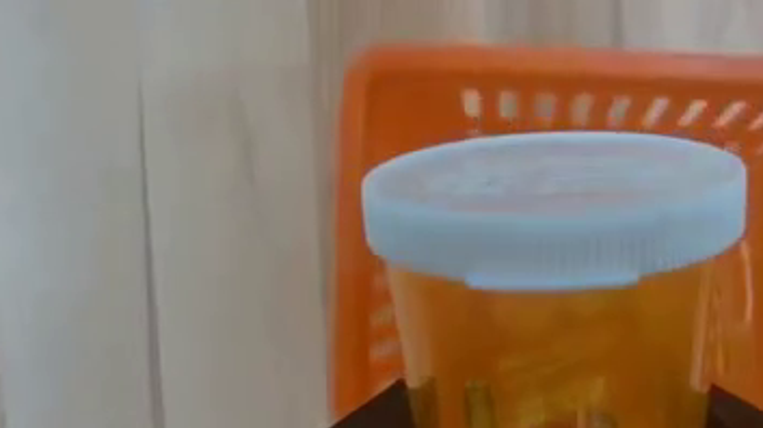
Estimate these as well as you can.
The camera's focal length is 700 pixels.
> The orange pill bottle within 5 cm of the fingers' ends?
yes
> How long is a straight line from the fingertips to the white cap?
approx 4.8 cm
